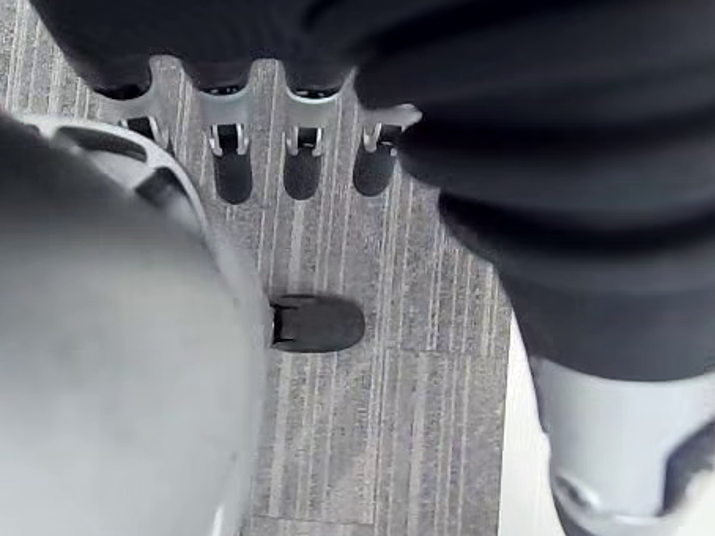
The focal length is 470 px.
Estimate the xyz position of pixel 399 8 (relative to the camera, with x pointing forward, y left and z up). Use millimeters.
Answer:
(60, -5, 34)

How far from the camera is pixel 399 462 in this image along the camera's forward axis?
56.0 centimetres

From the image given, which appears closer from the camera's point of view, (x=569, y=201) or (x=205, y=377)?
(x=569, y=201)

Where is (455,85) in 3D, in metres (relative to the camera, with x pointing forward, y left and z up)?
(0.066, -0.014, 0.025)

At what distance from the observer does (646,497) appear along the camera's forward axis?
106 mm

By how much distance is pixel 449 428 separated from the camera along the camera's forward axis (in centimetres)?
56.7

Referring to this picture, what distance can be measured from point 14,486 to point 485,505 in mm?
577

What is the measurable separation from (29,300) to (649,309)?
0.362 ft

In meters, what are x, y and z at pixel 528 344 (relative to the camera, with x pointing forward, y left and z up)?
(0.098, -0.033, -0.015)

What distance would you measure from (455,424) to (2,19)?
69.1 cm

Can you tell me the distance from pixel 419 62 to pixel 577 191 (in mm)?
28

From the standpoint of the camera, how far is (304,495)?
0.55m

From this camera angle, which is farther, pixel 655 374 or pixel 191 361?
pixel 191 361

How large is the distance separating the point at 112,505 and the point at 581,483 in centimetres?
9.9

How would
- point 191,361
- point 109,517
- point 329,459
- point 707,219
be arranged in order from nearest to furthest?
point 707,219 → point 109,517 → point 191,361 → point 329,459

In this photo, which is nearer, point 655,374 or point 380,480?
point 655,374

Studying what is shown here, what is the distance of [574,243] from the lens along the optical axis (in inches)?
2.87

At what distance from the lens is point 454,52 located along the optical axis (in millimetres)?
62

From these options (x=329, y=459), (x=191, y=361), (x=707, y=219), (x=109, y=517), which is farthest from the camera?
(x=329, y=459)

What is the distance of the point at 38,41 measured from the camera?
0.50m

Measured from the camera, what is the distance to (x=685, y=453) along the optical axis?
0.10m

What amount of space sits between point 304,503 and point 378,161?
48.4 centimetres

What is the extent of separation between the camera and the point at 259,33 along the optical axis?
0.08 metres
